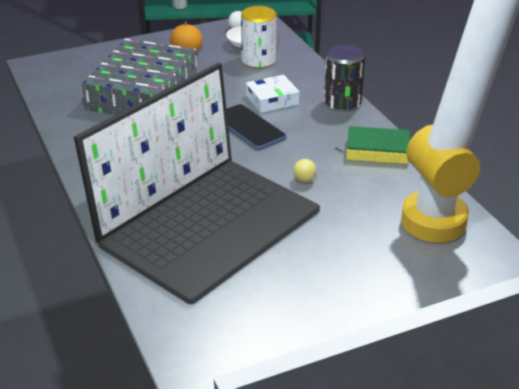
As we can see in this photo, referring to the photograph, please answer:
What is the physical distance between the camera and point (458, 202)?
1.429 meters

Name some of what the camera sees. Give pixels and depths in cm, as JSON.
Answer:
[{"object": "phone", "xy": [253, 128], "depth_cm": 166.1}, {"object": "laptop", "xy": [182, 190], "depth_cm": 149.3}]

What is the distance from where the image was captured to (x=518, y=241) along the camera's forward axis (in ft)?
4.603

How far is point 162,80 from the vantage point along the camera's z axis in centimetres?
170.3

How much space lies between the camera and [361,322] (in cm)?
125.7

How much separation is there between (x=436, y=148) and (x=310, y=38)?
7.545 feet

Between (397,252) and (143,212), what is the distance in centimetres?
41.0

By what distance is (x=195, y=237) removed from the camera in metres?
1.391

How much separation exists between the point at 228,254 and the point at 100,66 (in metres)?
0.582

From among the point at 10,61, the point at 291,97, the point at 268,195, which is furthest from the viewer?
the point at 10,61

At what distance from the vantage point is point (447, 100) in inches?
51.14

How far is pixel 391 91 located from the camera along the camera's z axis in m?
3.244

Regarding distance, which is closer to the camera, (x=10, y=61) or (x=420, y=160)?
(x=420, y=160)

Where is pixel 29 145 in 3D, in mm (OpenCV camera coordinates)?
(-762, -163, 2955)

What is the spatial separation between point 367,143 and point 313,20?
88.26 inches

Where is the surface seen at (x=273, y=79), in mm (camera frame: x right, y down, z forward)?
(28, -229, 1770)

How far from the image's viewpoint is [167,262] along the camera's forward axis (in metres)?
1.342

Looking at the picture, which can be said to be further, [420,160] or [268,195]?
[268,195]
